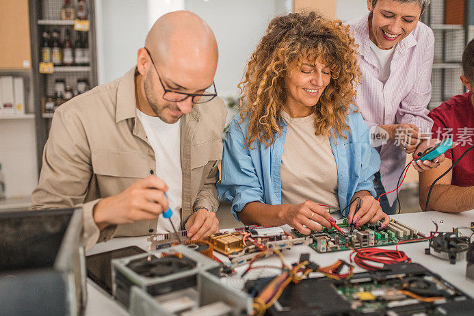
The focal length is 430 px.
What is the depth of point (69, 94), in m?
3.961
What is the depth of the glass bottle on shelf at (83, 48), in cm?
392.4
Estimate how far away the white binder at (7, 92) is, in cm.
385.4
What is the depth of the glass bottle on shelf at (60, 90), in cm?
394.5
